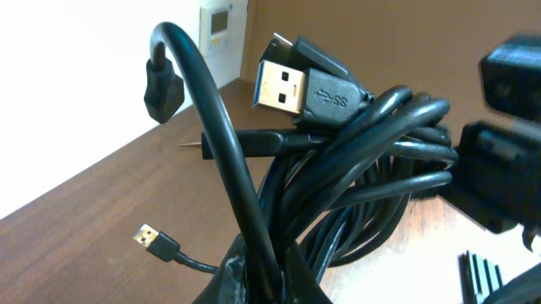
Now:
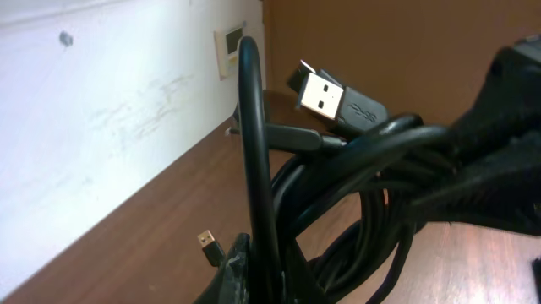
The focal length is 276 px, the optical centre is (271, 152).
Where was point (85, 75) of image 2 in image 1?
[60, 23]
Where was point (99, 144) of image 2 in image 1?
[64, 103]
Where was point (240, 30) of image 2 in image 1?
[226, 13]
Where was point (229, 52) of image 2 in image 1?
[212, 33]
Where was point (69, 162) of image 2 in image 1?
[27, 117]
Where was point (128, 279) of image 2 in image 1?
[84, 251]
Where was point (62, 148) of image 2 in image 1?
[21, 100]
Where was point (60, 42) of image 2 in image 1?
out of view
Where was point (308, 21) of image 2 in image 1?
[293, 17]
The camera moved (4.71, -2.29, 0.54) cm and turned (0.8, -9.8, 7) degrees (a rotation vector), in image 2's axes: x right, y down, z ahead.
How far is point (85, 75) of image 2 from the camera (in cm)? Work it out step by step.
Same point in image 1: (60, 23)
Lens distortion: small
Without the rotation = (60, 23) rotated by (-0.8, 9.8, -7) degrees = (116, 62)
Disparity in x = 116 - 85 = 31 px
Pixels from centre = 116 - 271 = -155 px
Depth = (focal length * move right - pixels from centre * move ahead) / disparity = (276 * 4.71 - (-155) * 0.54) / 31 = (1299.96 - (-83.7)) / 31 = 1383.66 / 31 = 44.6 cm
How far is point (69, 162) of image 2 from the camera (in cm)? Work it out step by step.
Same point in image 1: (27, 117)
Lens distortion: small
Without the rotation = (27, 117) rotated by (-0.8, 9.8, -7) degrees = (99, 149)
Disparity in x = 99 - 69 = 30 px
Pixels from centre = 99 - 271 = -172 px
Depth = (focal length * move right - pixels from centre * move ahead) / disparity = (276 * 4.71 - (-172) * 0.54) / 30 = (1299.96 - (-92.88)) / 30 = 1392.84 / 30 = 46.4 cm
